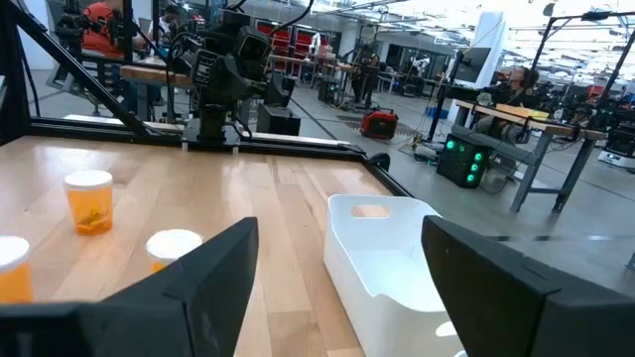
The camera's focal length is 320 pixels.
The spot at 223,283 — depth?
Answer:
0.073 meters
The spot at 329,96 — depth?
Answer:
5.287 meters
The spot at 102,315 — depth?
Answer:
0.037 meters
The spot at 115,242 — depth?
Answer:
0.364 meters
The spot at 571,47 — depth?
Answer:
4.128 meters
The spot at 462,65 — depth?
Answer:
3.945 meters
